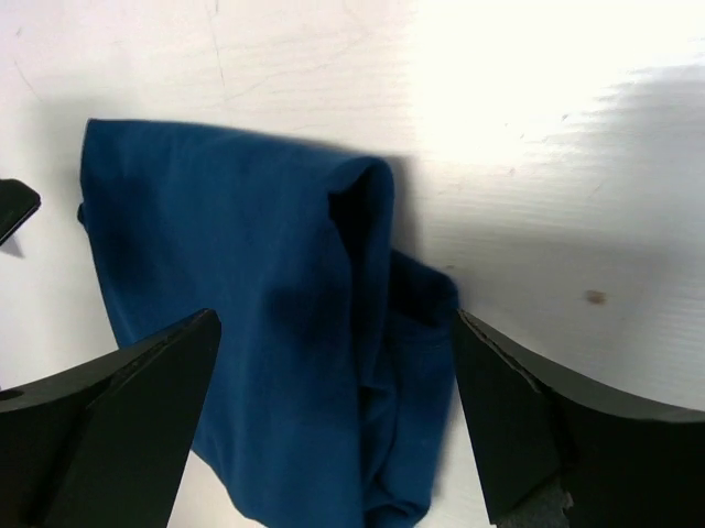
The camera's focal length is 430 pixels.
<question>the camera and the point at 497,103 more than 9.1 centimeters apart? True or false?</question>
<answer>true</answer>
<question>From where the camera stands, is the point at 589,188 or the point at 263,187 closer?</question>
<answer>the point at 589,188</answer>
<question>Say the depth of the point at 620,147. [cm] Round it.</question>
<answer>about 14 centimeters</answer>
<question>the depth at the point at 524,411 (cm)? Round it.</question>
<answer>about 9 centimeters</answer>
<question>What is the true 3D distance from the point at 420,123 to the point at 524,411 (cm)? Round it.</question>
<answer>about 12 centimeters</answer>
<question>Estimate how far from the lens the point at 420,123 is. [cm] Round it.</question>
<answer>about 17 centimeters</answer>
<question>What's the depth to the point at 388,168 (cm)? Round it.</question>
<answer>about 16 centimeters</answer>
